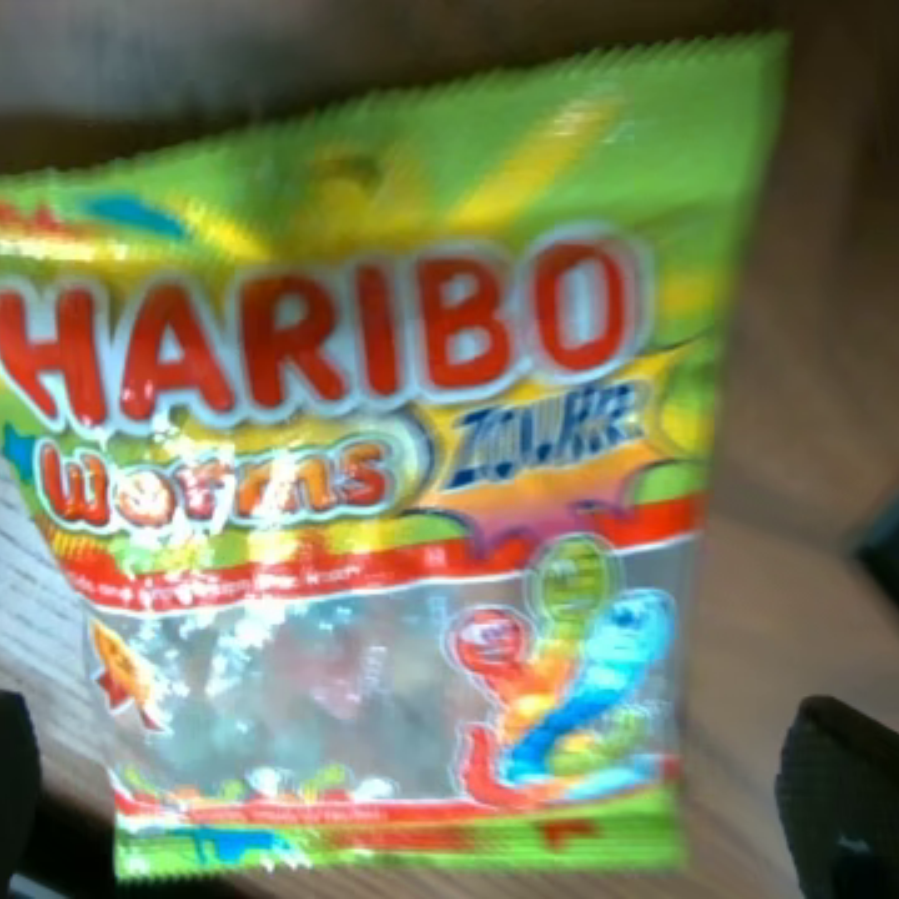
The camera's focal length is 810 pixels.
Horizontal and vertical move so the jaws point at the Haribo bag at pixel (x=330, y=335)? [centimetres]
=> 1.0 cm to the left, 3.1 cm up
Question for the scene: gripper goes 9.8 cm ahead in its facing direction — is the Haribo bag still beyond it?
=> no
